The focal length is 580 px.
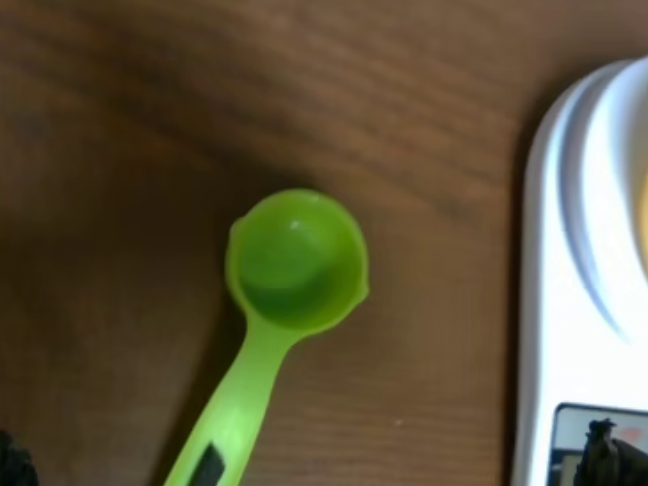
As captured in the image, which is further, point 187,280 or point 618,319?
point 618,319

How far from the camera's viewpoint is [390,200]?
0.230m

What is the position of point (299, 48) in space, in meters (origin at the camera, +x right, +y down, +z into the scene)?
(-0.009, -0.076, 0.229)

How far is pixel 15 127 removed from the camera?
7.12 inches

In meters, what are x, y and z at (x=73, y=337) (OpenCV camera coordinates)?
(-0.077, 0.029, 0.175)

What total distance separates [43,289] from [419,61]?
174 mm

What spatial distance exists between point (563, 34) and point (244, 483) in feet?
0.832

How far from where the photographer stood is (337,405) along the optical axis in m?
0.203

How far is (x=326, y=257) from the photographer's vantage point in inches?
7.84

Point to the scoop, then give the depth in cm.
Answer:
(296, 267), 19.9 cm

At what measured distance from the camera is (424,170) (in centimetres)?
24.0

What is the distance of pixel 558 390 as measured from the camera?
217 millimetres

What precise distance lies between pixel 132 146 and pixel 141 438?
0.095 meters

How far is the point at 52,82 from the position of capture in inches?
7.43

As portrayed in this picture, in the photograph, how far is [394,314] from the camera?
22.0cm

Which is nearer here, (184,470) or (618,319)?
(184,470)

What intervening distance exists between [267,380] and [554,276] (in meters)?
0.122

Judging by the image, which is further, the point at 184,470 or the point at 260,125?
the point at 260,125
